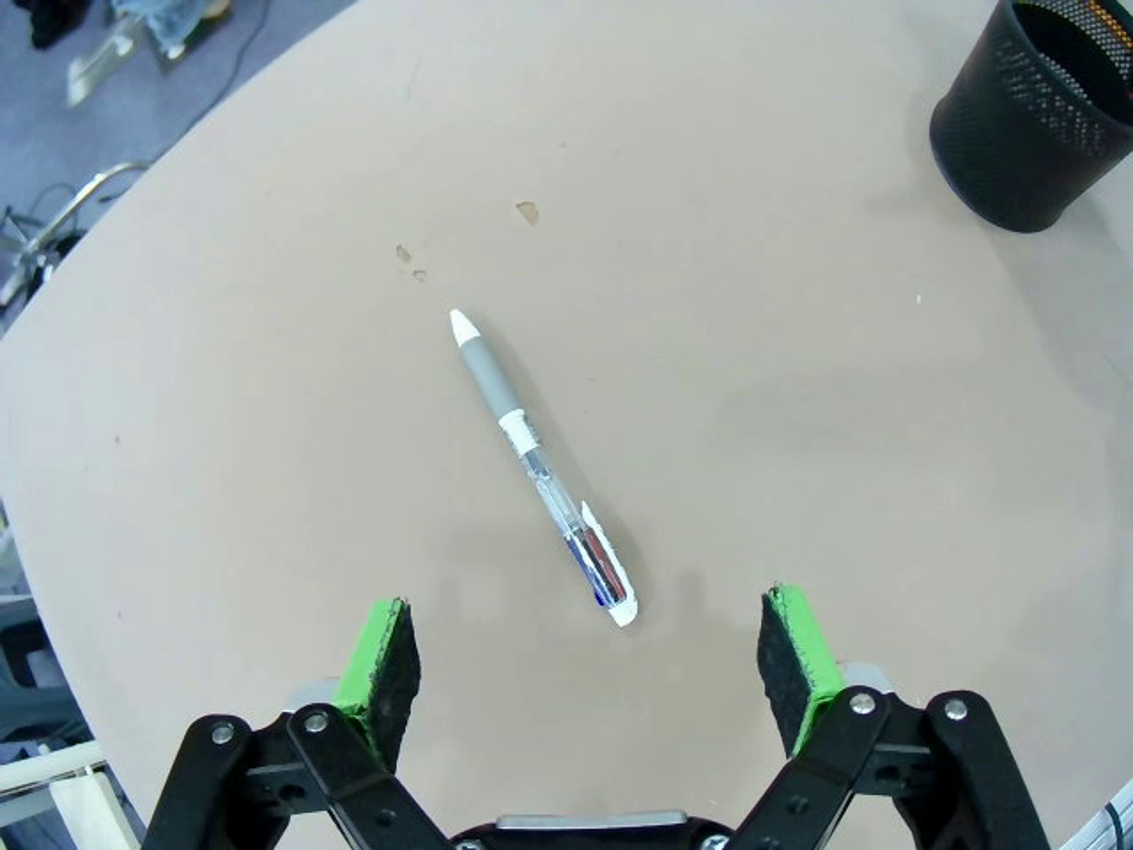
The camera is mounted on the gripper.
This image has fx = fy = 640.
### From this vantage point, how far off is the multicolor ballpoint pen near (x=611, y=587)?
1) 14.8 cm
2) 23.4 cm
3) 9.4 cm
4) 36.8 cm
2

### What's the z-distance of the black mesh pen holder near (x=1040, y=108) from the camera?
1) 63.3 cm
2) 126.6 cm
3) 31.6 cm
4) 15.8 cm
4

